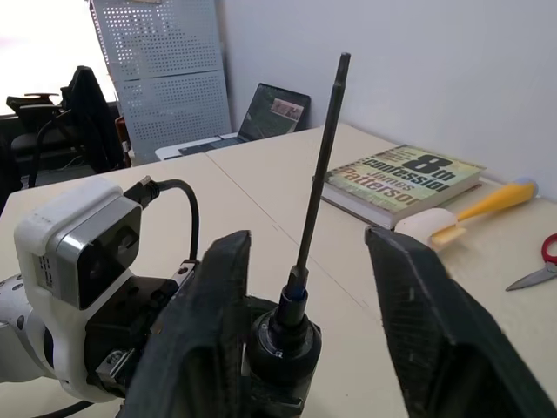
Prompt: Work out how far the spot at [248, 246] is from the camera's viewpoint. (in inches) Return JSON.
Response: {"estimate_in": 3.5}

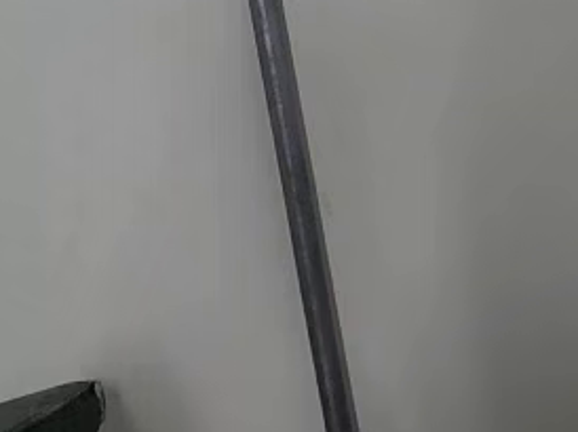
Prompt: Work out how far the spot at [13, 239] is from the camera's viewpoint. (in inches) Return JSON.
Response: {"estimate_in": 4.1}

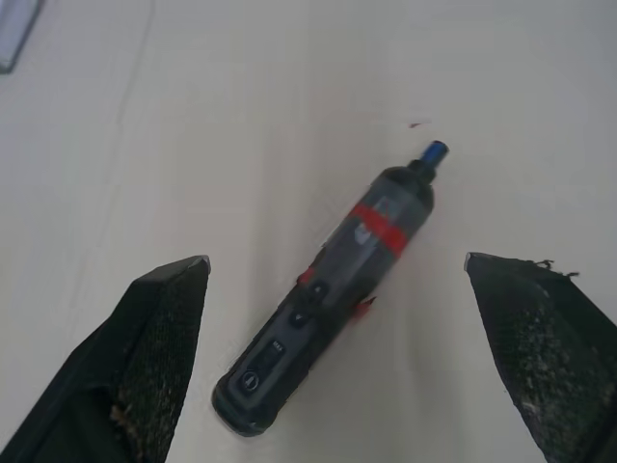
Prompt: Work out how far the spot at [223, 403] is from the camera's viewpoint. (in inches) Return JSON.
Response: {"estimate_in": 6.4}

